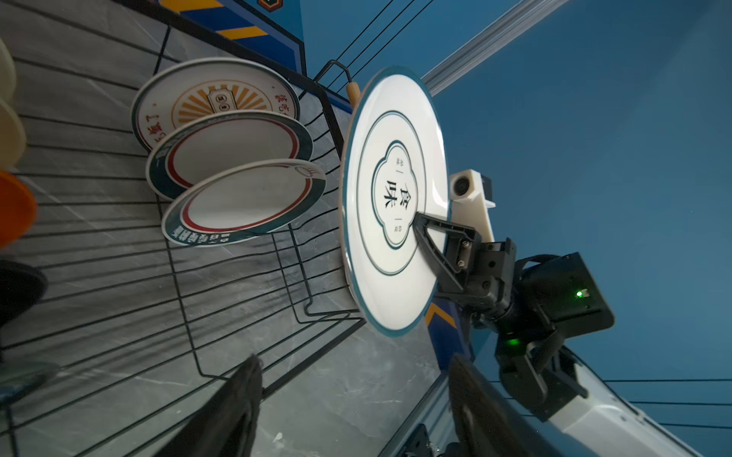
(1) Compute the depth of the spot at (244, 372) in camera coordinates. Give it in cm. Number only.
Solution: 8.2
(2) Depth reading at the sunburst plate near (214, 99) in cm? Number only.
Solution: 27.0
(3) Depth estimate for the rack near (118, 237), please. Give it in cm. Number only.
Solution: 27.1
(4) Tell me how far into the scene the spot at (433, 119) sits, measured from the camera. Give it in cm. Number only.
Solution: 23.0
